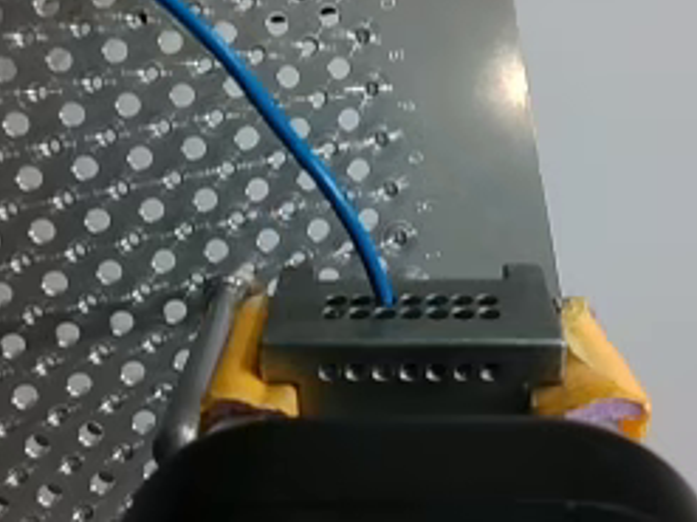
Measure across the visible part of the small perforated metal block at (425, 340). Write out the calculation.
Physical size ~ 4.0 cm
Edges: (263, 343), (559, 339)
Size in the image = sqrt((559 - 263)**2 + (343 - 339)**2) = 296 px
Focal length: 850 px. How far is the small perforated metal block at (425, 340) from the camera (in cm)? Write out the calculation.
Distance from the camera = focal length * physical size / size in the image = 850 * 4.0 / 296 = 11.5 cm
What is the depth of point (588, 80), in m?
0.369
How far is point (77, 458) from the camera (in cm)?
32.9
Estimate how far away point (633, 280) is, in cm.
36.7
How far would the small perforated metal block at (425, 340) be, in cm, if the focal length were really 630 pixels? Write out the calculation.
Distance from the camera = focal length * physical size / size in the image = 630 * 4.0 / 296 = 8.5 cm
